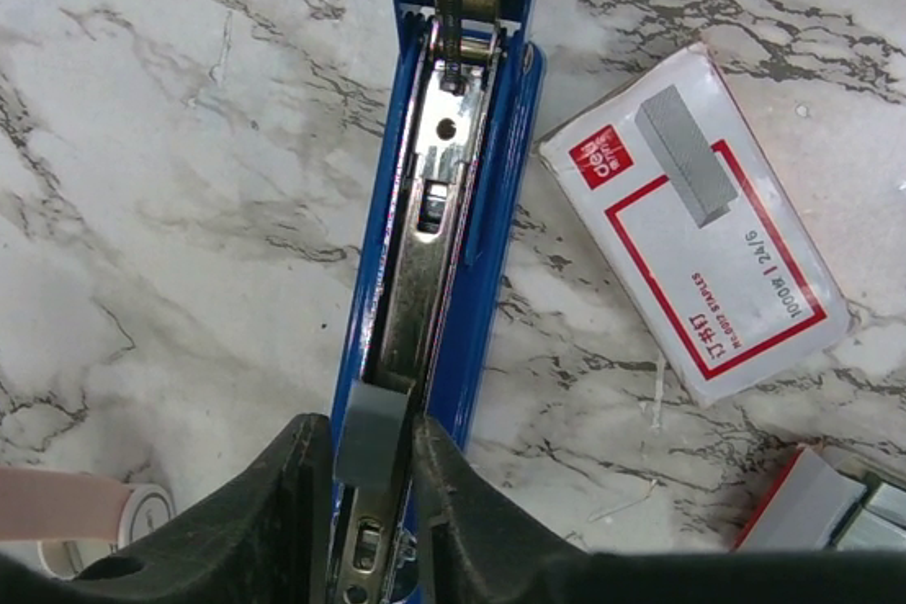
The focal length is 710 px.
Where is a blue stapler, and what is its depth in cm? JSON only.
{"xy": [470, 69], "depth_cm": 13.7}
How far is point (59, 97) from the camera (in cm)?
18.3
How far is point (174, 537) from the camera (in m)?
0.083
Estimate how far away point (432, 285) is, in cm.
14.7
